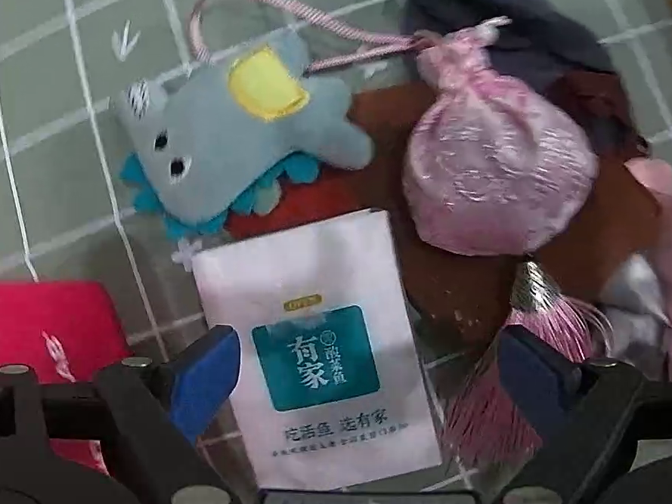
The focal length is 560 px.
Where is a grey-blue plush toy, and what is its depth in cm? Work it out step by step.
Position in the image: (246, 122)
Endpoints: (212, 63), (266, 211)
Span in the image = sqrt((266 - 212)**2 + (211 - 63)**2) = 158 px
Physical span ~ 5.7 cm
Depth = focal length * physical span / span in the image = 560 * 5.7 / 158 = 20.2 cm
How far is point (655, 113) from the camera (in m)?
0.23
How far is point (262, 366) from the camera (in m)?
0.18
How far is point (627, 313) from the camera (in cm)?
18.2
